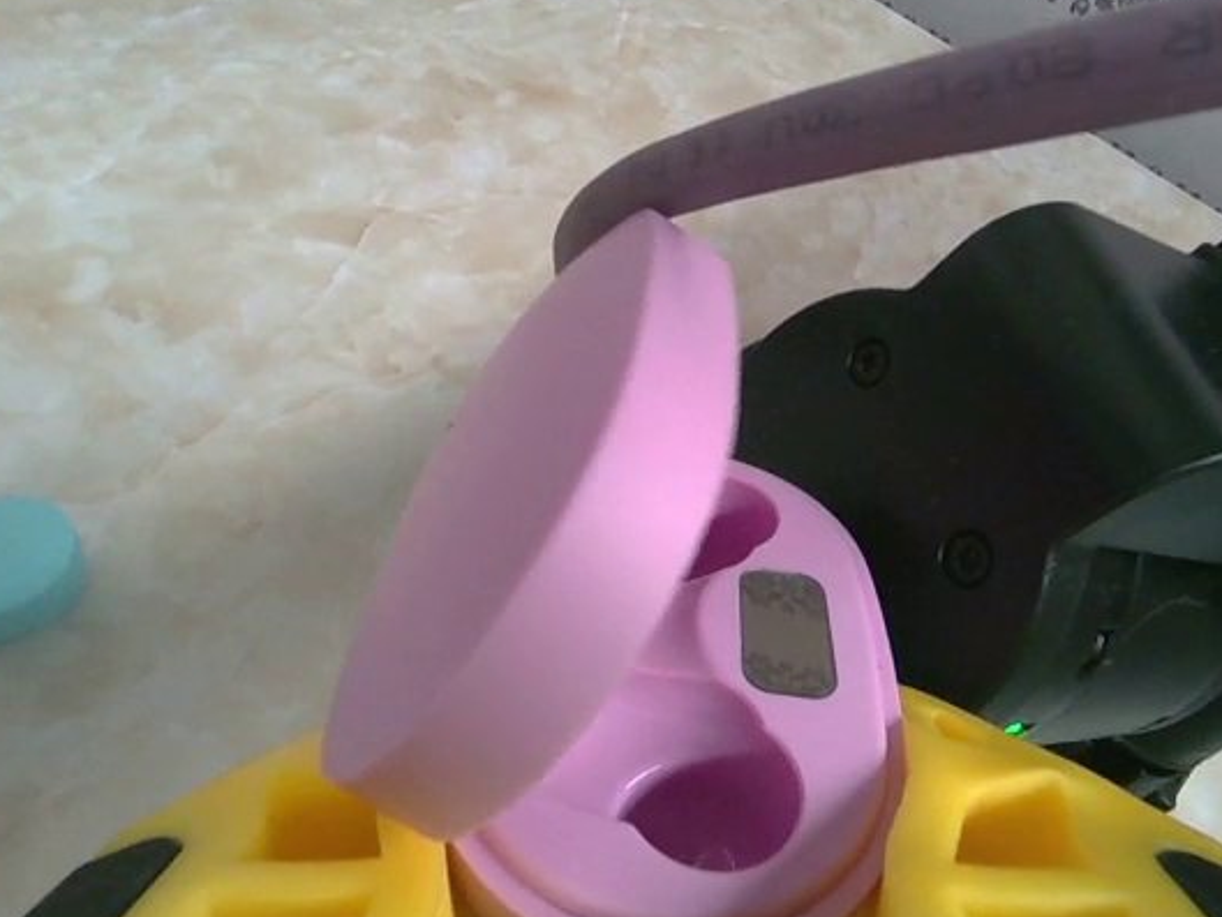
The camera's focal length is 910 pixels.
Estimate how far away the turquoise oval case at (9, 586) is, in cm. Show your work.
Real size ≈ 4.2 cm
Edge pixels: (9, 500), (9, 640)
Size in pixels = 640 - 500 = 140 px
Depth = focal length · real size / size in pixels = 910 · 4.2 / 140 = 27.3 cm
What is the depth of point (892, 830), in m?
0.06
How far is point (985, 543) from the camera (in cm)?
9.6
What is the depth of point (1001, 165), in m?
0.60
